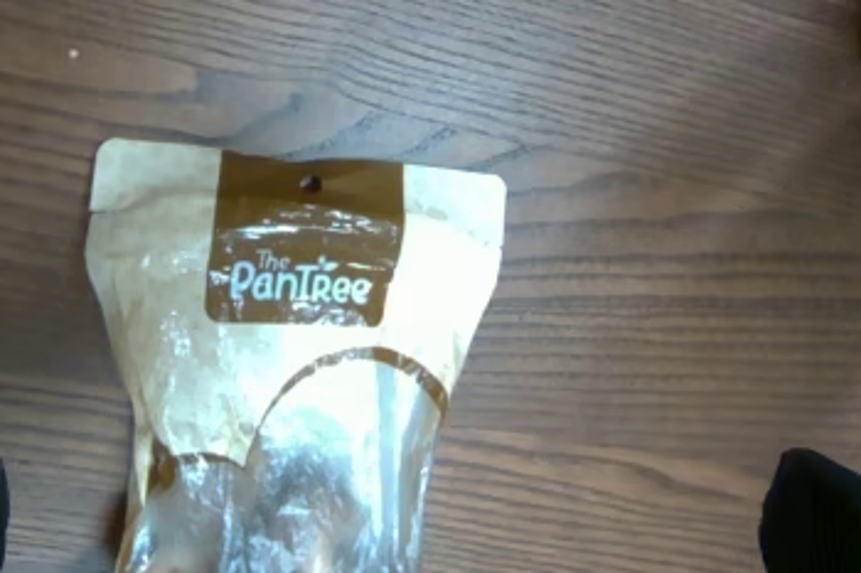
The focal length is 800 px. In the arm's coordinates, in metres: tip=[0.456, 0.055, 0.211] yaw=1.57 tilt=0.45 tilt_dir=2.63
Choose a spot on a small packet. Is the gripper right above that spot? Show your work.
Small packet: pixel (293, 276)
Where the gripper would land: (248, 261)
Error right in the image ≈ 0.016 m
Error up in the image ≈ -0.007 m
Image right, in the arm's axes = (cos(yaw), sin(yaw)) = (cos(1.57), sin(1.57)) = (0.001, 1.000)
Image up, in the arm's axes = (-sin(yaw), cos(yaw)) = (-1.000, 0.001)
Move = error right × image right + error up × image up = 0.016 × (0.001, 1.000) + (-0.007) × (-1.000, 0.001) = (0.007, 0.016) m
Goal = tip + move = (0.456, 0.055) + (0.007, 0.016) = (0.463, 0.071) m
Distance to move = √(0.007² + 0.016²) = 0.017 m
Lined up (within 0.02 m)? 0.017 < 0.02, so yes
